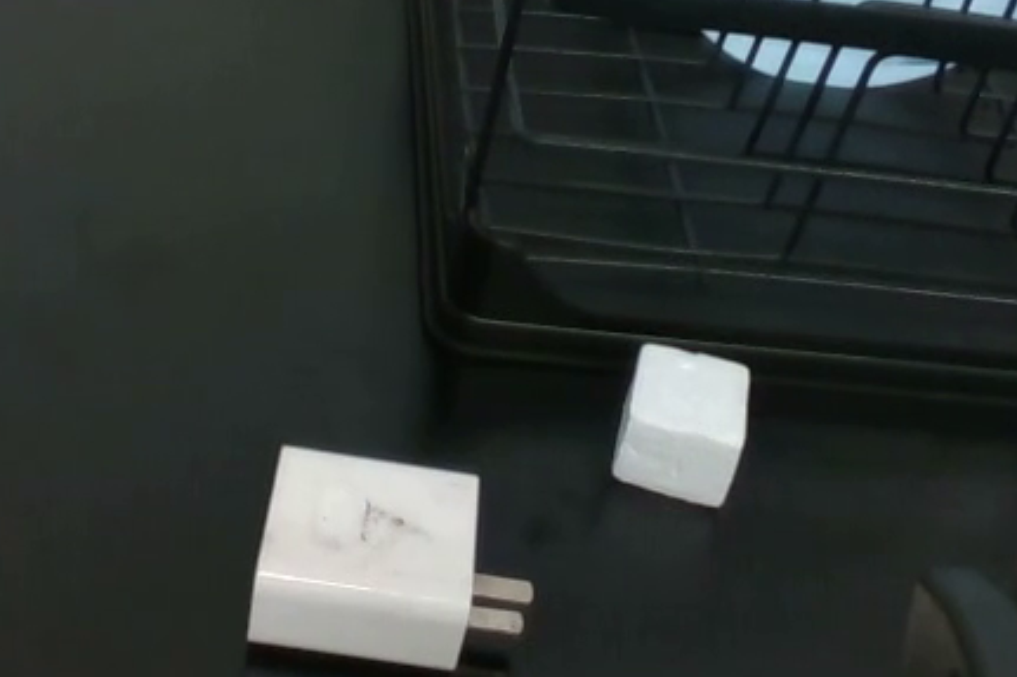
Next, the distance between the rack located at [661, 194] and the plug adapter located at [369, 557]. Measure in cm.
Answer:
22.3 centimeters
Compared to 7 centimeters, is the white cube located at [680, 421] wider? True or false?
Answer:
false
Work out how far the plug adapter located at [369, 557] is from the camera's viewpoint. Measure in cm.
Answer:
37.3 centimeters
Distance from camera: which is greater, the rack located at [661, 194] or the white cube located at [680, 421]?
Answer:
the rack
